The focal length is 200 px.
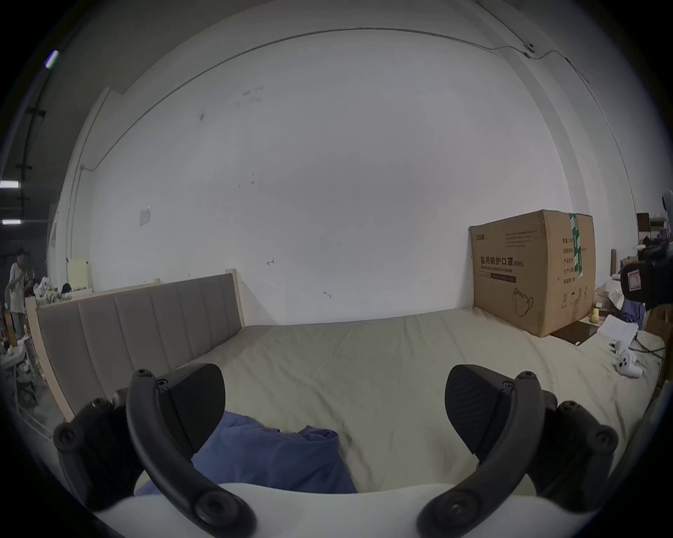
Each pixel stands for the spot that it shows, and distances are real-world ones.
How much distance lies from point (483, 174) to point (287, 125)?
4.554ft

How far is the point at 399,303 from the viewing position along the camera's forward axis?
1136 mm

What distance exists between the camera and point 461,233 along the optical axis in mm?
1070

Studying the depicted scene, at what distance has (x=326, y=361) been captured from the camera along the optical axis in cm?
68.1

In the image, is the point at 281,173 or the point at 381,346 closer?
the point at 381,346

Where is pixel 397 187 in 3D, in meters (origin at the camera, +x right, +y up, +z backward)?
(0.362, 0.489, -1.088)

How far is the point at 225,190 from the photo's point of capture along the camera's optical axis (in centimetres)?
118.6

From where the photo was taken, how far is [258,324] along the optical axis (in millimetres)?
1224

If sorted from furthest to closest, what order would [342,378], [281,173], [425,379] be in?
[281,173] > [342,378] > [425,379]

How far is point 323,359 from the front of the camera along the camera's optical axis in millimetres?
694

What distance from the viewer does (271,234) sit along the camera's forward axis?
1178 millimetres

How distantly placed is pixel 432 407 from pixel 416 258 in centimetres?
87.9

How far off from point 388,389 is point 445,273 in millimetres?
868

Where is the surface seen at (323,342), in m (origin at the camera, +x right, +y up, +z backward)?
(-0.062, -0.329, -0.871)

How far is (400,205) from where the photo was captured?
1095 millimetres

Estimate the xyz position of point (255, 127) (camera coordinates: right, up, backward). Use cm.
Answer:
(-59.3, 104.2, -113.3)

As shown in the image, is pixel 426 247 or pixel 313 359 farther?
pixel 426 247

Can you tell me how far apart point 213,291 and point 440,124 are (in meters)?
1.784

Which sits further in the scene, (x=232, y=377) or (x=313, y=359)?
(x=313, y=359)

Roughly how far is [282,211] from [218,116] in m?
1.149

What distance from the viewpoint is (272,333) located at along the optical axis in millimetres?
1030

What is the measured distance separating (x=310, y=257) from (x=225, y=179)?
852 mm

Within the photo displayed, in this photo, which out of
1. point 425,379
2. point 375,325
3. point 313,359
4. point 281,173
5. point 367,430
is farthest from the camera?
point 281,173
